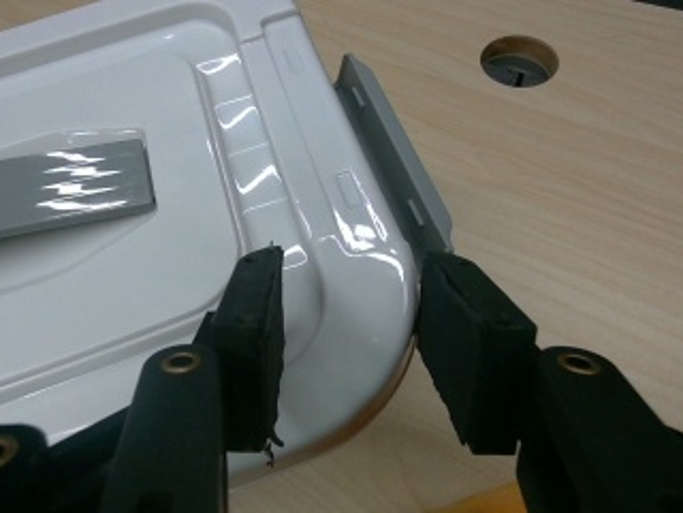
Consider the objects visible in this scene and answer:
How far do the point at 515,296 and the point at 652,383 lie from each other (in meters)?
0.070

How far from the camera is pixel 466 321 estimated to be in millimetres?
76

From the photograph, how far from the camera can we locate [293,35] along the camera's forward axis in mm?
146

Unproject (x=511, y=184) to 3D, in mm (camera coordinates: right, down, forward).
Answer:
(98, -42, 277)

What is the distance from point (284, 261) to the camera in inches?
3.95

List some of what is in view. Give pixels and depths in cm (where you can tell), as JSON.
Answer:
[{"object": "grey latch", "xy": [393, 150]}, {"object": "lid", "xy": [75, 289], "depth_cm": 10.3}]

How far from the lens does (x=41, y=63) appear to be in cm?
15.7

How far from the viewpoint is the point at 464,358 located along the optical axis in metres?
0.077

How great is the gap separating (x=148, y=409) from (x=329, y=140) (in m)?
0.079

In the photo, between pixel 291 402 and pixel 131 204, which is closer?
pixel 291 402

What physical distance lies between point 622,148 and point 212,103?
0.252m

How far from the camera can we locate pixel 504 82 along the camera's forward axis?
321 millimetres

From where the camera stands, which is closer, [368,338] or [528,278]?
[368,338]

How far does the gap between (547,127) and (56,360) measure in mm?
292

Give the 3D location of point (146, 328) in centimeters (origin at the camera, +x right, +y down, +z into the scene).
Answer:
(-4.2, 1.6, 9.8)

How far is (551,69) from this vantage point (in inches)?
12.72

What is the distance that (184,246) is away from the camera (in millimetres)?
106
